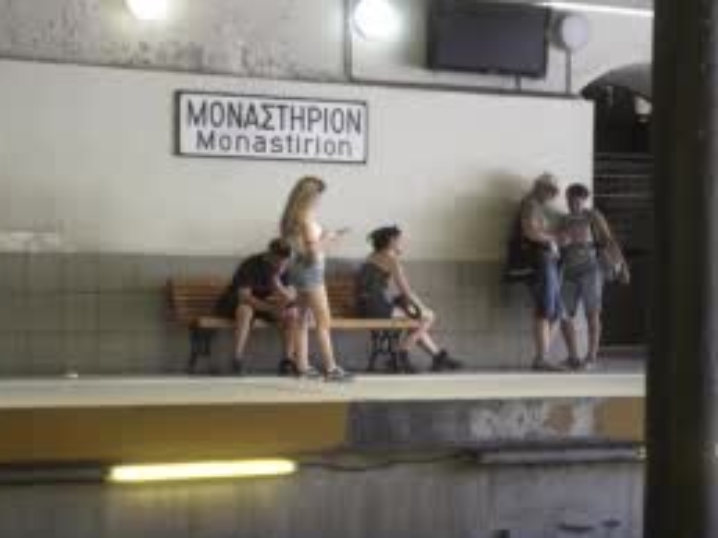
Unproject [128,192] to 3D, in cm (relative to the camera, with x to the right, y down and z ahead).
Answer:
(-185, -61, 1513)

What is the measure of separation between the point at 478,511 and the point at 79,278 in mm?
4295

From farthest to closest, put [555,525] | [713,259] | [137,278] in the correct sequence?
[137,278] → [555,525] → [713,259]

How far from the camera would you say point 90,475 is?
10.5 m

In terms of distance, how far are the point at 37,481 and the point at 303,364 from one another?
14.3 feet

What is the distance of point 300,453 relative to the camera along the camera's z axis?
11.2 meters

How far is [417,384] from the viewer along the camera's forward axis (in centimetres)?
1389

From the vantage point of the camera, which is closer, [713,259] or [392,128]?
[713,259]

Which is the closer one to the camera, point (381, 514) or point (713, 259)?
point (713, 259)

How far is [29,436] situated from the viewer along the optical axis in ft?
33.2

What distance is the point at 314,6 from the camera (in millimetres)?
15972

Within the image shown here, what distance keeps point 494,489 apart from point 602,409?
0.91m

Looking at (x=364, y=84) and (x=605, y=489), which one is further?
(x=364, y=84)

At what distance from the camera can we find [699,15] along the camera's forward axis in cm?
849

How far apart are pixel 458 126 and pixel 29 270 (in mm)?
4186

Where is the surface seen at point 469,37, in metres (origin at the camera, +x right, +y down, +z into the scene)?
(0.97, -2.03, 16.58)

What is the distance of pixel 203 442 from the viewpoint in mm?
10730

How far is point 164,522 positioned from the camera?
10.9 m

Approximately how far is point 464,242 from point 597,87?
5014 mm

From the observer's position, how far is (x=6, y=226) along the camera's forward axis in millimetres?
14626

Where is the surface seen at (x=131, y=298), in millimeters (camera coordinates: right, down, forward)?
(-1829, 234, 15105)

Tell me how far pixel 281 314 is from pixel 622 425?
11.1 ft

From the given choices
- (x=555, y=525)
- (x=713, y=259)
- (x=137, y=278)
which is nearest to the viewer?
(x=713, y=259)
